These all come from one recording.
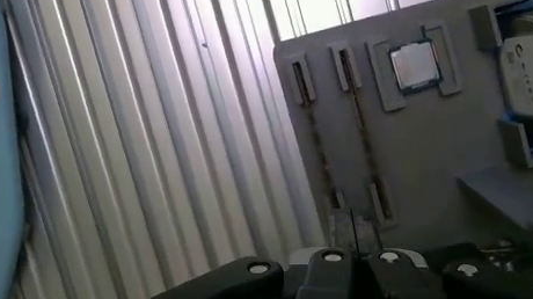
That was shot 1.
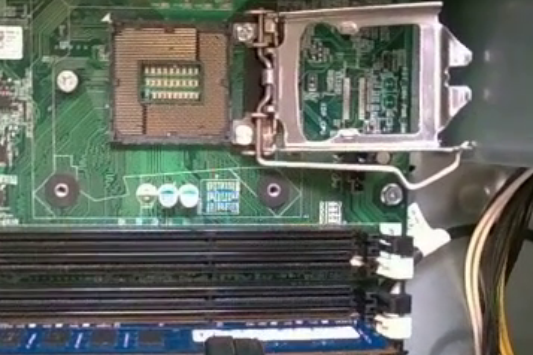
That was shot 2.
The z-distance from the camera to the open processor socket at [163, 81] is 21 cm.
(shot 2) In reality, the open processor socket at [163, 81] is 4 cm wide.
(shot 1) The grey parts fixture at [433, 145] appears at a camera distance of 37 cm.
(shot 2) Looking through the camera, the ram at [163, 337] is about 19 cm away.
